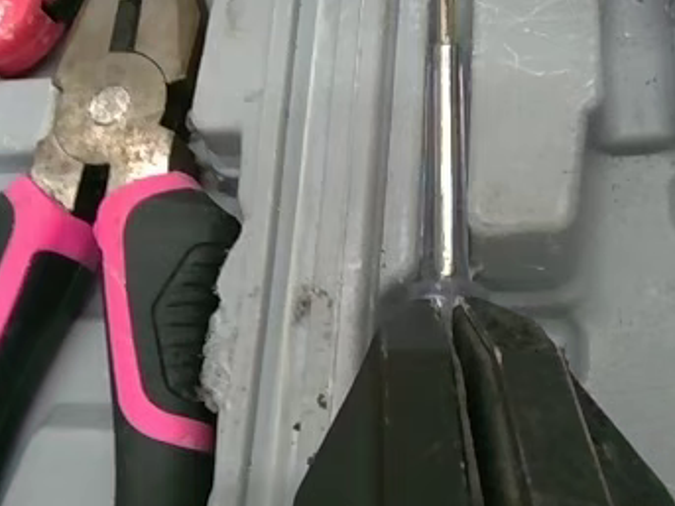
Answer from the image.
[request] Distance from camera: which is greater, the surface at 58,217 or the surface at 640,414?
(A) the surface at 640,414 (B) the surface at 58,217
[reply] (B)
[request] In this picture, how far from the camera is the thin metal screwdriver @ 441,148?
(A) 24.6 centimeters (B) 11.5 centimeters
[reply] (B)
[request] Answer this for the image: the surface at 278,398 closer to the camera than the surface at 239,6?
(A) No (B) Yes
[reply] (B)
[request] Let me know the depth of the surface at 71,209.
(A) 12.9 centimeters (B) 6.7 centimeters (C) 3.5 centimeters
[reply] (A)
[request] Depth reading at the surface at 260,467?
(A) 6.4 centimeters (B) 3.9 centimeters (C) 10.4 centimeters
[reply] (C)
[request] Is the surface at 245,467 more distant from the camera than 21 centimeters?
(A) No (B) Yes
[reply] (A)
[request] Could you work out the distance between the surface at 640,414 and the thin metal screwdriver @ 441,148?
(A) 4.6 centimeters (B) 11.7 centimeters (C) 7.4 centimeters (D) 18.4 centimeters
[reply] (A)
